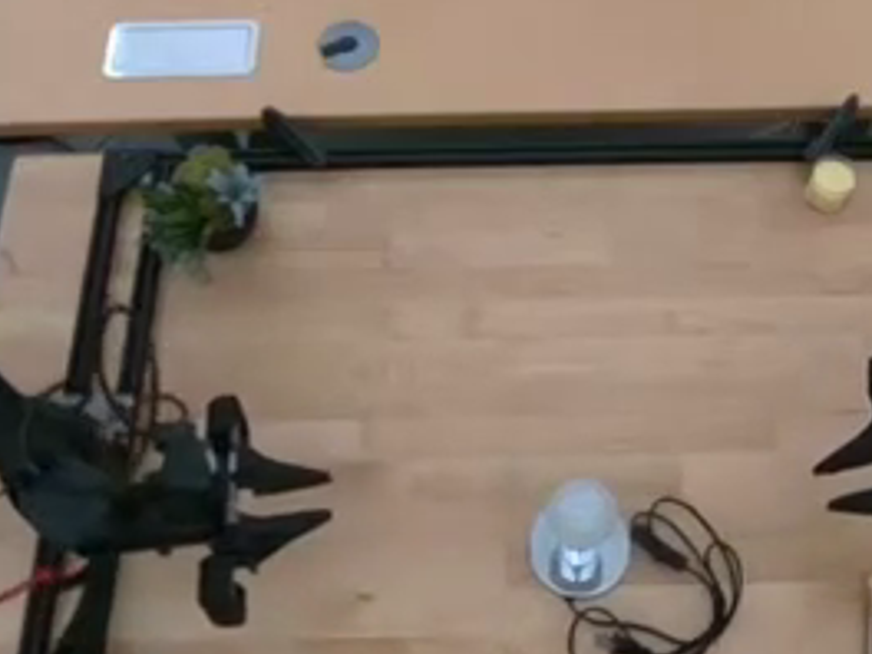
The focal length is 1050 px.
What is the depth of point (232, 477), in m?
0.875
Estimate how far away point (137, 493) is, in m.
0.841
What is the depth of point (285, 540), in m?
0.858
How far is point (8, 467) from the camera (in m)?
0.831
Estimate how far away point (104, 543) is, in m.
0.832
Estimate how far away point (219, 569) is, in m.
0.799
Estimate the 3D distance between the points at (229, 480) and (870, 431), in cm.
53.6
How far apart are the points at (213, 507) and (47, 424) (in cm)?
14.6
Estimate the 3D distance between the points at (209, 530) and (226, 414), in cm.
9.8
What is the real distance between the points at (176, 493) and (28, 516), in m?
0.102
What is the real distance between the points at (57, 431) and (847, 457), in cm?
64.8
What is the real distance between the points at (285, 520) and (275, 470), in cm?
4.6
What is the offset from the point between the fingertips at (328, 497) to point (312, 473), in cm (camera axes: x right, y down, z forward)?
-1.4, -1.9, 0.4
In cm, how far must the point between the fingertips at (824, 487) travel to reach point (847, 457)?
3.3
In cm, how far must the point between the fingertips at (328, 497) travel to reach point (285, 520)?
4.2
